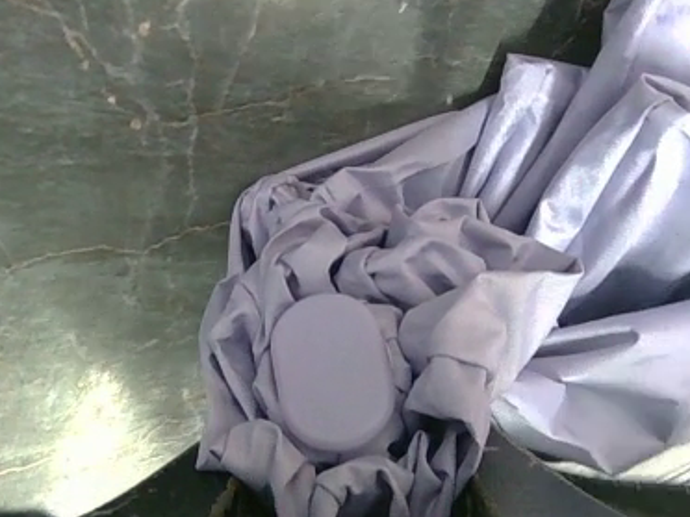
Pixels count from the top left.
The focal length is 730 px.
What's the front-to-back distance from the point at (217, 121) to the point at (655, 312), relative to the camera, in cm? A rough figure will do. Number only. -> 3
From the camera, how far is the point at (36, 416), in cm? A rough figure will do. Number only. -> 14
How far does the point at (65, 349) lie from the point of view of this shot, in cm? A rough figure will do. Number only. -> 13
How far from the camera would you say the point at (464, 151) is, in cm? A rough figure will do. Number only. -> 15
Is the point at (232, 208) nearer the camera than the point at (182, 384) is? -> yes
